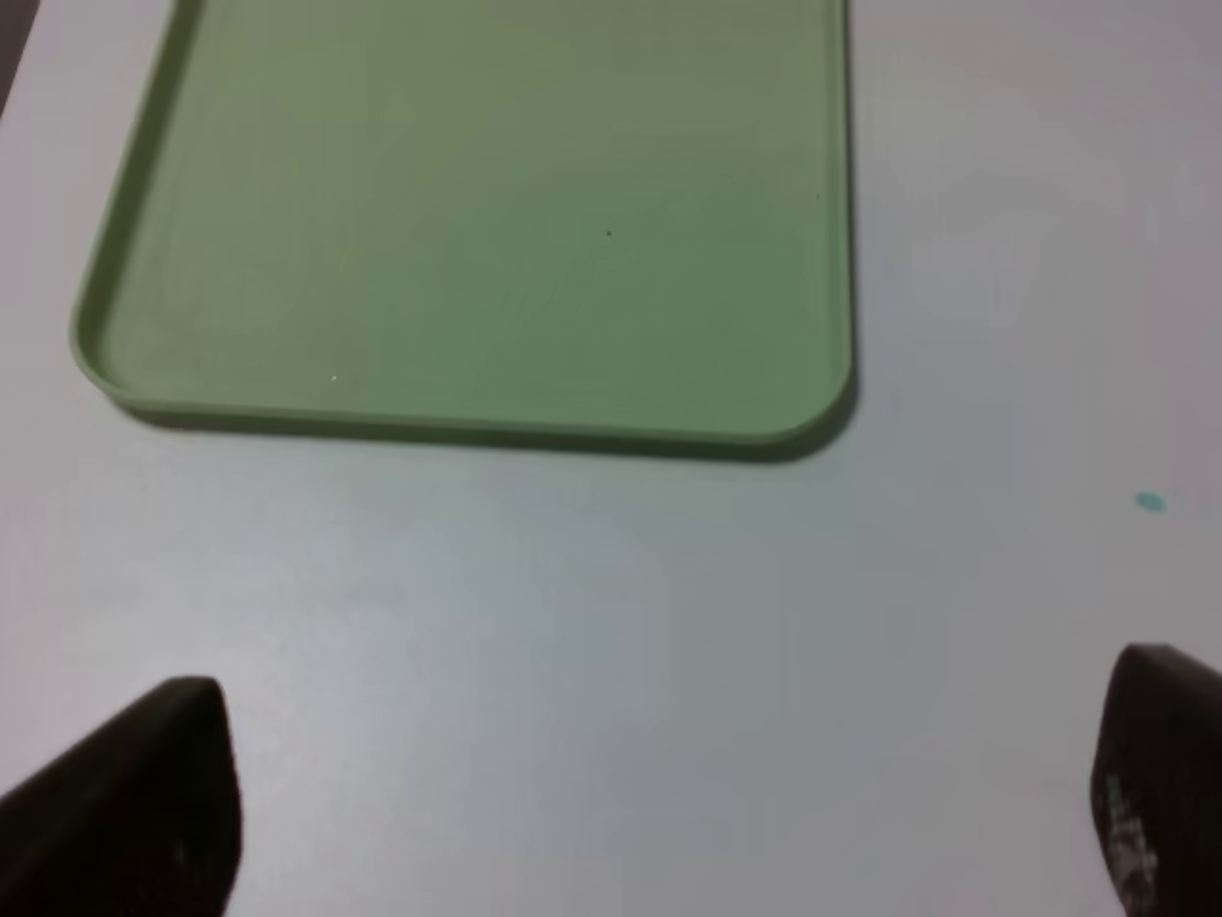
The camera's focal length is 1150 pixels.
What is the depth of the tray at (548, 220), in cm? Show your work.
Physical size ≈ 26.1 cm
Edge pixels: (104, 227), (848, 227)
Apparent size = 848 - 104 = 744 px
Distance from the camera = focal length · physical size / apparent size = 1150 · 26.1 / 744 = 40.3 cm
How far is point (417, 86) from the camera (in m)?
0.44
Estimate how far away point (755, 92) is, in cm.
43.9
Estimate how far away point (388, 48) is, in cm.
45.2
